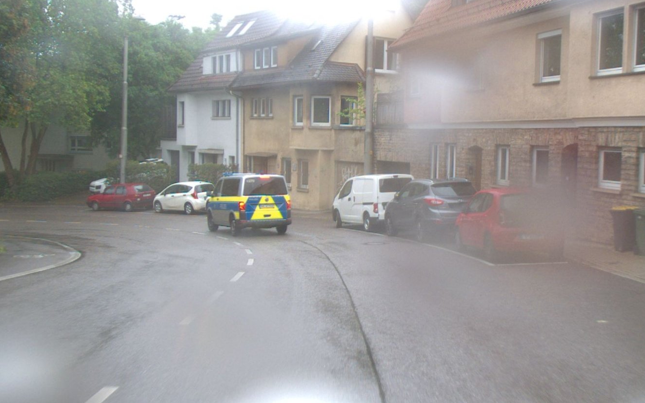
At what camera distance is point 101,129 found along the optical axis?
185 ft

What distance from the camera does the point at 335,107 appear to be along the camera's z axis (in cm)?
3634

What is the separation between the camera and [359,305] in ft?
33.9

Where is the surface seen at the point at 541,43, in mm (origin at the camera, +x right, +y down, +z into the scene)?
(6184, -4251, 21896)

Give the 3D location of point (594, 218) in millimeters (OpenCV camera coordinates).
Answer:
(6639, 405, 18867)

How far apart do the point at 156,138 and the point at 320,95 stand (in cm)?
2337

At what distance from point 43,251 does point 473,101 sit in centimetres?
1388

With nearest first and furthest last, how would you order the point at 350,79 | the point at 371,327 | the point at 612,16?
the point at 371,327 < the point at 612,16 < the point at 350,79

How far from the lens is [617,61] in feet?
60.4

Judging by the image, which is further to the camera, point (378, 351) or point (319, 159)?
point (319, 159)

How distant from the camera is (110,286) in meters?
12.9

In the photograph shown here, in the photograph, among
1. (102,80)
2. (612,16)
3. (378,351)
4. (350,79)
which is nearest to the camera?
(378,351)

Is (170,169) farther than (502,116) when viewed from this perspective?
Yes

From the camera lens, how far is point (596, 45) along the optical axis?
18.5 metres

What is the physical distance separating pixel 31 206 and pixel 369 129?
80.8ft

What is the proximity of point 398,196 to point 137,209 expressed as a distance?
2304 centimetres

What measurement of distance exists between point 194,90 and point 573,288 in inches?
1489

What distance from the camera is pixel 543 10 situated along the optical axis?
2053 centimetres

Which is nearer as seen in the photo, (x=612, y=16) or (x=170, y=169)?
(x=612, y=16)

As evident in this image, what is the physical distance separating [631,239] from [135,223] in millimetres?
22914

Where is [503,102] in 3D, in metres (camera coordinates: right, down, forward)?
(5.54, -2.89, 23.79)

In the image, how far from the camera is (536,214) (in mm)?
16316

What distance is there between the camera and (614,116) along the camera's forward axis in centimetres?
1784
